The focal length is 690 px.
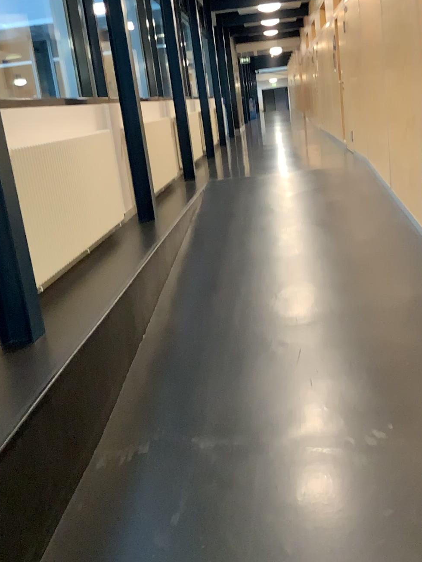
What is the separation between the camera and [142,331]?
413 cm

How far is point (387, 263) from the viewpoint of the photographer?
4.88 m

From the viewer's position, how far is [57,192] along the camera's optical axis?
4252mm

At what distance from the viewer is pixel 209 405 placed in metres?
3.35

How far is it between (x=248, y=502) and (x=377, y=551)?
0.54 metres

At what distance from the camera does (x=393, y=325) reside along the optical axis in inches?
154

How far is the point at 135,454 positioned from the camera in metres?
3.02

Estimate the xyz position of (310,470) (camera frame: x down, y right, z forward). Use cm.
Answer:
(75, 39, 270)

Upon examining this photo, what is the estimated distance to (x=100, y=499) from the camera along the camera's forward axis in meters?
2.71

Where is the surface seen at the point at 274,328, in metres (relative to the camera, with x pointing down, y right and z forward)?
(0.28, 0.38, 4.10)

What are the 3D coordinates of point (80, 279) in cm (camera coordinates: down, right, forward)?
(-1, -79, 422)

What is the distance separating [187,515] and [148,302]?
2046mm

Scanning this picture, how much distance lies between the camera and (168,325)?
437 cm

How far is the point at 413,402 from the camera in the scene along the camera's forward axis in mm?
3104
